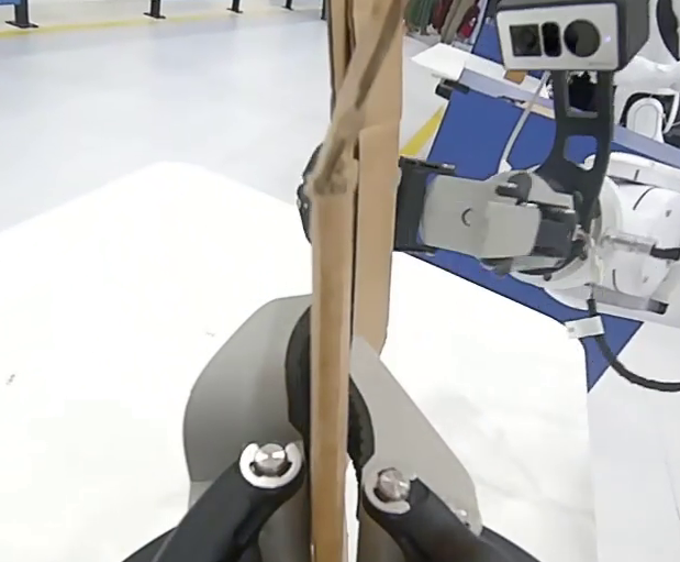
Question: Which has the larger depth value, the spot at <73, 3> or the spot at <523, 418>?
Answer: The spot at <73, 3>

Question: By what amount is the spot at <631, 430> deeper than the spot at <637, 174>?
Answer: 1346 mm

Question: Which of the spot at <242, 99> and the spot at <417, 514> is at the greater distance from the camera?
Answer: The spot at <242, 99>

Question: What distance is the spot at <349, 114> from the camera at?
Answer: 78 mm

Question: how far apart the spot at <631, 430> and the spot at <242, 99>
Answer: 2744 mm

